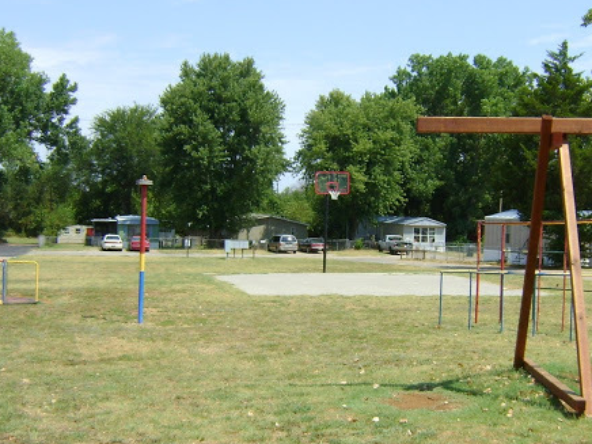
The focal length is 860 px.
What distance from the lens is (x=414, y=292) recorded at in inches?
964

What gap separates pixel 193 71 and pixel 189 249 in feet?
59.6

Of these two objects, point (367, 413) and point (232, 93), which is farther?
point (232, 93)

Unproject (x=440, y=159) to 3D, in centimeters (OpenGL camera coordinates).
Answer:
(1332, 576, -7909)

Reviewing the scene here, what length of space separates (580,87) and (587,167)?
14.8ft

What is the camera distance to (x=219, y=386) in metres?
9.81

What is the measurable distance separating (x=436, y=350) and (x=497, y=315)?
5982mm

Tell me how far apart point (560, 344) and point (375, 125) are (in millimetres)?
61060

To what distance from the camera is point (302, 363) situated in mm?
11443

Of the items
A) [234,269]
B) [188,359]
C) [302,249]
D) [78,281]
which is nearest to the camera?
[188,359]

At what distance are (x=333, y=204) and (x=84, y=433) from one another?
68.9 meters

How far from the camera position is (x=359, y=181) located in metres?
70.9

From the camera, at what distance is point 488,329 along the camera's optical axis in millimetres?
15411

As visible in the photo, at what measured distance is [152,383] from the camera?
10044 mm

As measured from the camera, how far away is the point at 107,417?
8.20m

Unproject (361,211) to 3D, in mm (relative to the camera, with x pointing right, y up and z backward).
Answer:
(5707, 937, -74570)

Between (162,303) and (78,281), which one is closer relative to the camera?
(162,303)

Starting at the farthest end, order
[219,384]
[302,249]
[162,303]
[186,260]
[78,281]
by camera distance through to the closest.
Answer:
[302,249], [186,260], [78,281], [162,303], [219,384]

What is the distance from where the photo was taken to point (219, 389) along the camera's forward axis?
9.64 m

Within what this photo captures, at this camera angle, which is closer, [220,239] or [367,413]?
[367,413]

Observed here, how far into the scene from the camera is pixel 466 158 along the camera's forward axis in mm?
78917

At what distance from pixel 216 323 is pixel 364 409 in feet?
27.3

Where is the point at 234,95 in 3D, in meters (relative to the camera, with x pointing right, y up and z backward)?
(-5.10, 10.51, -73.08)
